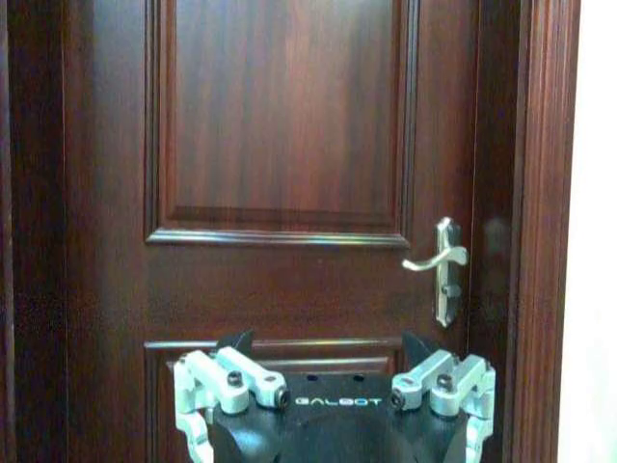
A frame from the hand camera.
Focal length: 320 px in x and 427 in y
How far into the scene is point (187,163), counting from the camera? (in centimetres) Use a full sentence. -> Point (187,163) lies at roughly 52.0 cm from the camera.
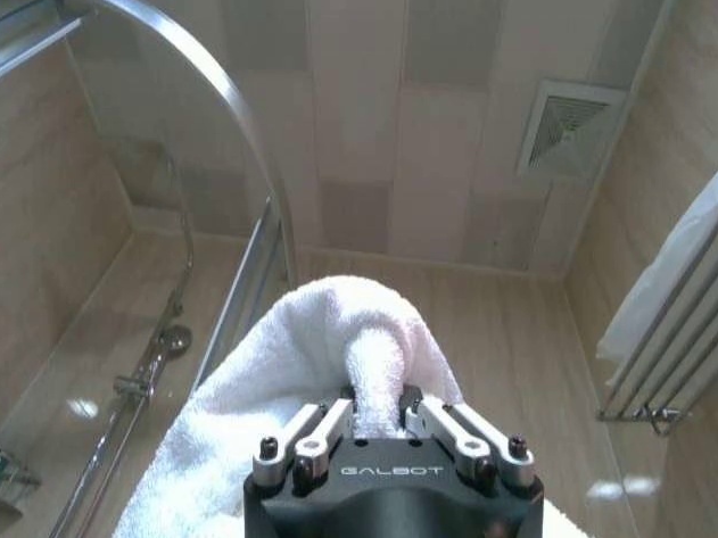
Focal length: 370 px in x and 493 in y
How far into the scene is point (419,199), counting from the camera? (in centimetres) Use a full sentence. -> Point (419,199) lies at roughly 152.5 cm from the camera.
